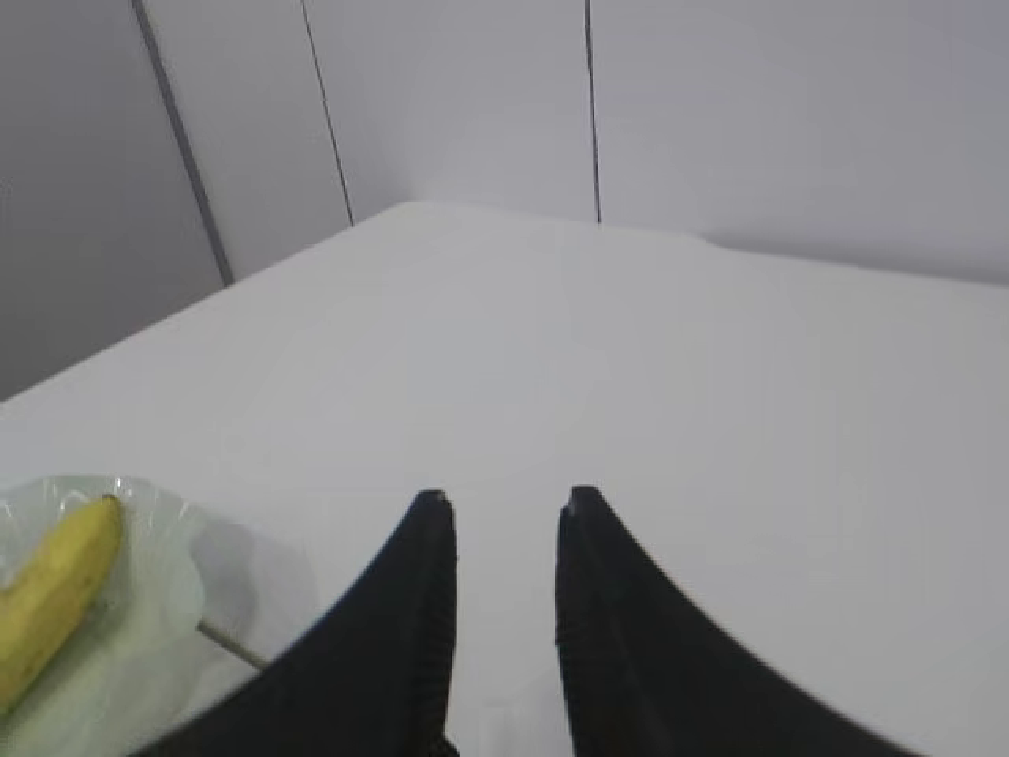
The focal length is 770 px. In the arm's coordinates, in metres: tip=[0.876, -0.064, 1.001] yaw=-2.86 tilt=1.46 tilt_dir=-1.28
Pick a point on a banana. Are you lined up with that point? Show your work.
Banana: pixel (55, 600)
Where the gripper would land if lowered vertically: below the image
Offset right in the image ≈ -0.254 m
Offset up in the image ≈ 0.202 m
Image right, in the arm's axes = (cos(yaw), sin(yaw)) = (cos(-2.86), sin(-2.86)) = (-0.961, -0.278)
Image up, in the arm's axes = (-sin(yaw), cos(yaw)) = (0.278, -0.961)
Move = offset right × image right + offset up × image up = -0.254 × (-0.961, -0.278) + 0.202 × (0.278, -0.961) = (0.300, -0.124) m
New position = tip + move = (0.876, -0.064) + (0.300, -0.124) = (1.176, -0.188) m
Length of the move = √(0.300² + (-0.124)²) = 0.325 m
Lined up (within 0.02 m)? 0.325 ≥ 0.02, so no
